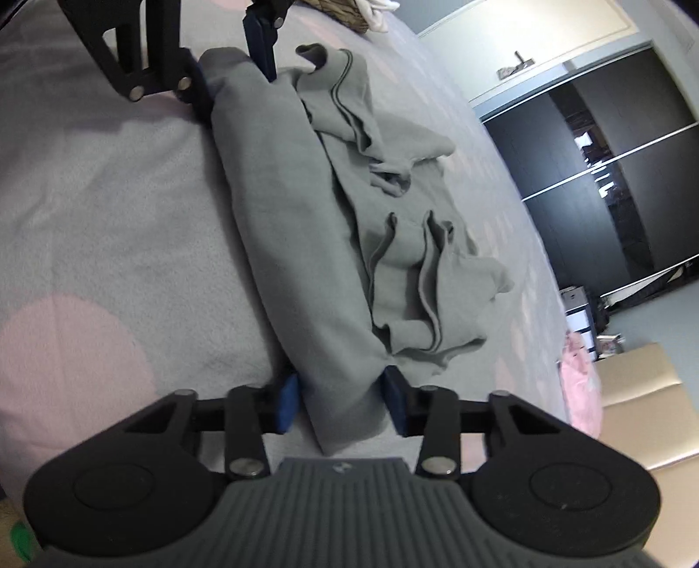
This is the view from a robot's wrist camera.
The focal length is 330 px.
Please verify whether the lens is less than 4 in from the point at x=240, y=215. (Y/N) N.
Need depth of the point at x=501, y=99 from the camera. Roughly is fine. 77 in.
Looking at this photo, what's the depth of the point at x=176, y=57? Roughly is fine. 4 in.
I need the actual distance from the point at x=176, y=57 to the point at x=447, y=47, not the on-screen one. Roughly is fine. 113 in.
